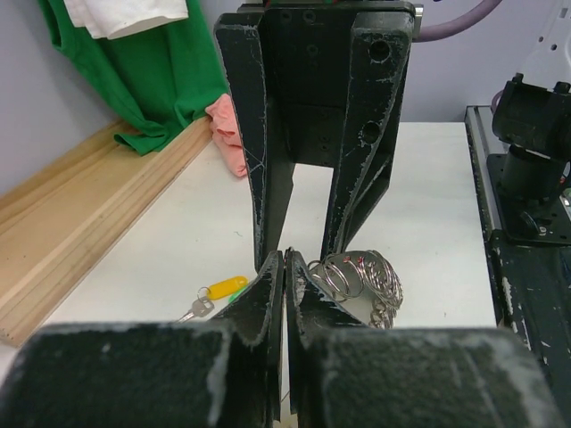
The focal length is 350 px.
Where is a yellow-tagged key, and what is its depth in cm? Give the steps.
Pixel: (235, 284)
Edge pixels: (207, 295), (247, 280)
Apparent size = sqrt((247 - 207)^2 + (295 - 280)^2) = 43 px
True size ≈ 4.8 cm
Depth = focal length * true size / apparent size = 350 * 4.8 / 43 = 39.1 cm
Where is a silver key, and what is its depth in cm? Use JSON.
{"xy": [202, 305], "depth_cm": 38.6}
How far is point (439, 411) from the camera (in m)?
0.029
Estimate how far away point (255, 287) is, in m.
0.102
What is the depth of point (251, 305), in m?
0.088
